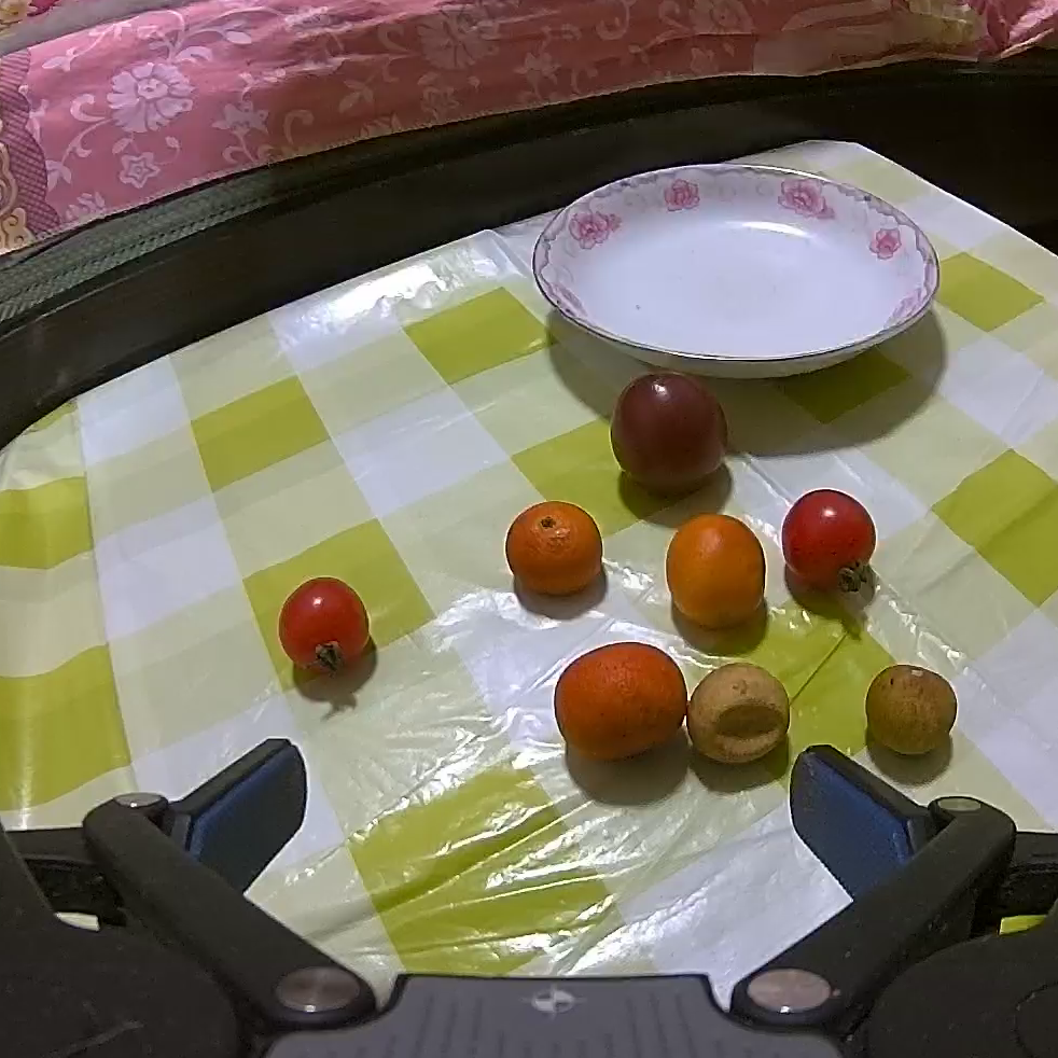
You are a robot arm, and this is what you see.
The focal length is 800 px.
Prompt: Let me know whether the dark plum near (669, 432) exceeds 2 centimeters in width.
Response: yes

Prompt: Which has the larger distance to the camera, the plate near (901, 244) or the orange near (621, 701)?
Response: the plate

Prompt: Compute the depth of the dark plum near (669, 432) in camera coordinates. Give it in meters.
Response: 0.270 meters

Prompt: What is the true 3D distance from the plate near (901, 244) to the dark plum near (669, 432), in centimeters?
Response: 18.0 centimeters

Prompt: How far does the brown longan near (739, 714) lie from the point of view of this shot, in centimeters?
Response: 20.6 centimeters

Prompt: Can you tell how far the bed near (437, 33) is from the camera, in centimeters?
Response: 35.4 centimeters

